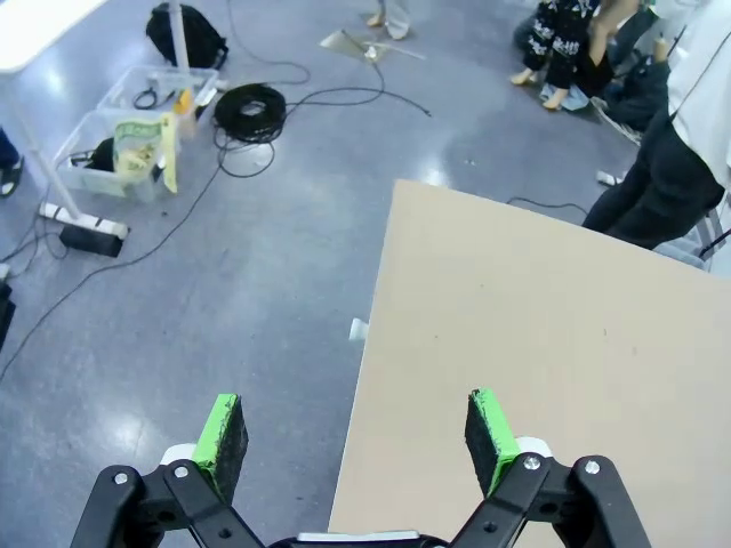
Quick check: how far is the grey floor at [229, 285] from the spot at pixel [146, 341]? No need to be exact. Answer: 0.4 metres.
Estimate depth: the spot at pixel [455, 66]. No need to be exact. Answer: 2.2 metres.
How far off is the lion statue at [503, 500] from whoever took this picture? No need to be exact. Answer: I can't find the lion statue in this picture.
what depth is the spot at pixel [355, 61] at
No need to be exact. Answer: 2.1 metres.
